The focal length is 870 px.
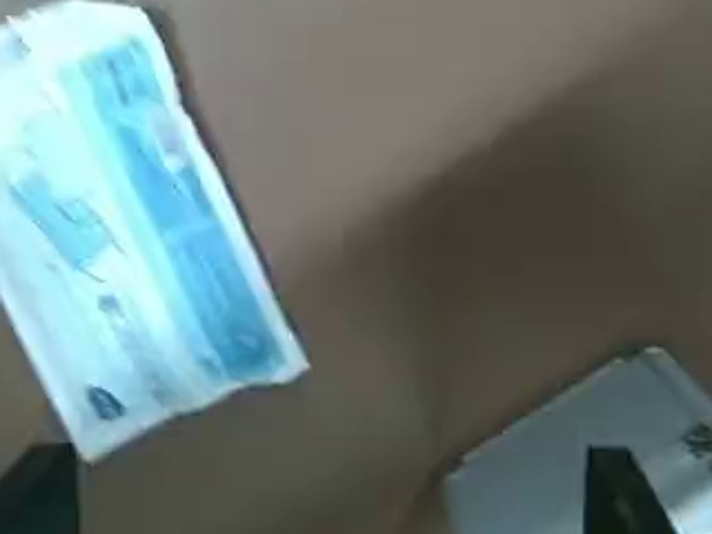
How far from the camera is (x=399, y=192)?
49.4cm

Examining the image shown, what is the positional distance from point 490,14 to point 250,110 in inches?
5.66

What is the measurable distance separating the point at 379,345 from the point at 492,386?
0.243ft

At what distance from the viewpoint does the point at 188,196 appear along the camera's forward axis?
18.88 inches

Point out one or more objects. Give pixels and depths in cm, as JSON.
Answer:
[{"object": "flat packet", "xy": [105, 216], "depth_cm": 48.0}]

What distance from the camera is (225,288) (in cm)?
49.7

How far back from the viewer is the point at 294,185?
491mm

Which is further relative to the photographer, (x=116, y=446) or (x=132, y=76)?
(x=116, y=446)

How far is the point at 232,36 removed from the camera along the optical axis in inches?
18.34

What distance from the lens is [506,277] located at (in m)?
0.51

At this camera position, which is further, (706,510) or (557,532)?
(557,532)

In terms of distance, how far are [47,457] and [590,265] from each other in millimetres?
419

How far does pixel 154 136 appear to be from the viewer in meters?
0.47

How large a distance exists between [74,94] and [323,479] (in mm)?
272

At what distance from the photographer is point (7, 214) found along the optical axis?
18.91 inches

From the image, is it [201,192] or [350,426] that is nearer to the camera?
[201,192]

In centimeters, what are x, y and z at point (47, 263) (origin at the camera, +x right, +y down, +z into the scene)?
(-17.2, -0.3, 48.8)

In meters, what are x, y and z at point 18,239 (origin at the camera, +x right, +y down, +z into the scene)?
(-0.187, -0.016, 0.484)
